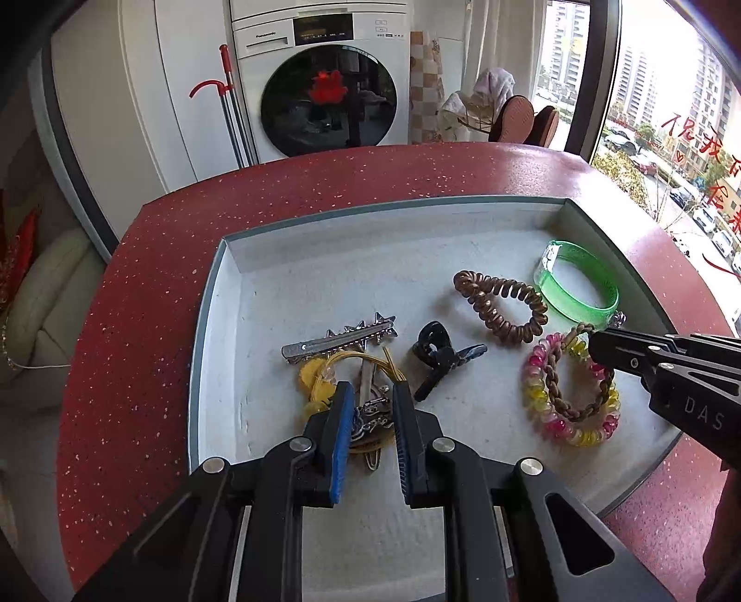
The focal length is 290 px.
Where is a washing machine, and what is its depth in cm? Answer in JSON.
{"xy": [335, 86], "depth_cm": 74.2}
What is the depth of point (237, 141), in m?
0.66
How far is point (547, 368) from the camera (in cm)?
13.3
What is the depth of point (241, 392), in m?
0.14
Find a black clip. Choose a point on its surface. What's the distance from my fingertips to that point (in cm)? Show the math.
Where the fingertips would meet: at (373, 391), depth ≈ 13.1 cm
Black clip: at (443, 358), depth ≈ 13.3 cm
Ahead = object depth - fingertip depth = 13.3 - 13.1 = 0.2 cm
Right of the fingertips ≈ 3.4 cm
Down from the fingertips ≈ -1.5 cm
Distance = √(ahead² + right² + down²) = √(0.2² + 3.4² + (-1.5)²) = 3.7 cm
